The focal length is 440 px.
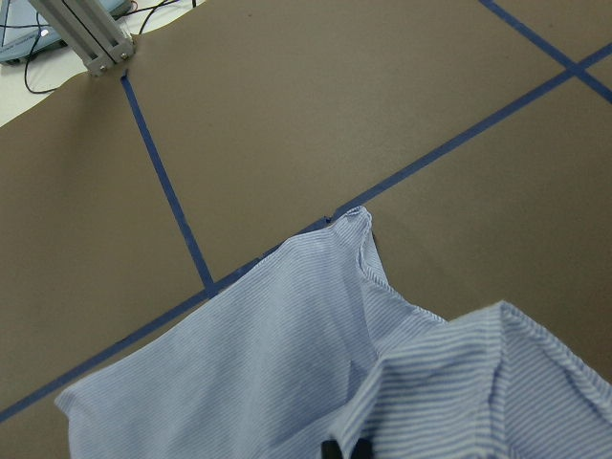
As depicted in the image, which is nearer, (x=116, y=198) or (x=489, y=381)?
(x=489, y=381)

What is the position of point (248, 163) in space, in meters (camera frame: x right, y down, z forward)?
(-0.062, -0.067, 0.464)

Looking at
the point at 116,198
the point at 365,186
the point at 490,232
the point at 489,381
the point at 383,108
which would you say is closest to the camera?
the point at 489,381

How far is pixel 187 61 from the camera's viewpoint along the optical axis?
0.566 meters

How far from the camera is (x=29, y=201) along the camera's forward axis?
0.533 metres

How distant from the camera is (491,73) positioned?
430 millimetres

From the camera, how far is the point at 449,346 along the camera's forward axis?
18.2 centimetres

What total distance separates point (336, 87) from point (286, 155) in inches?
3.77

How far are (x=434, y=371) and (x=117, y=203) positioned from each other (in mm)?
416

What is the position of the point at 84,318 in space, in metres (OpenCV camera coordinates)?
(-0.219, 0.089, 0.434)

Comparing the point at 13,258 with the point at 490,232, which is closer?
the point at 490,232

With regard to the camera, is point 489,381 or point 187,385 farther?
point 187,385

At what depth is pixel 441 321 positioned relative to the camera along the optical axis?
13.11 inches

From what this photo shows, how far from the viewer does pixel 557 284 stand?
13.00 inches

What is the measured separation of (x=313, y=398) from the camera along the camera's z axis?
1.106 feet

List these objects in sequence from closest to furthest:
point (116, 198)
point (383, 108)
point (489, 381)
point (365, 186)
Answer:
point (489, 381), point (365, 186), point (383, 108), point (116, 198)

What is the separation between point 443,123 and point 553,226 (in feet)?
0.448

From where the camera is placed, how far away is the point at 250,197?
444 mm

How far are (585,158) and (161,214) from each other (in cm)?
40.0

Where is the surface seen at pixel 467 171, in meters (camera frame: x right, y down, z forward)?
(0.141, -0.050, 0.390)

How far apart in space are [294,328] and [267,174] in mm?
167

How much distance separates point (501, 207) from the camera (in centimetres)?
36.7

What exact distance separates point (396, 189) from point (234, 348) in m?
0.198
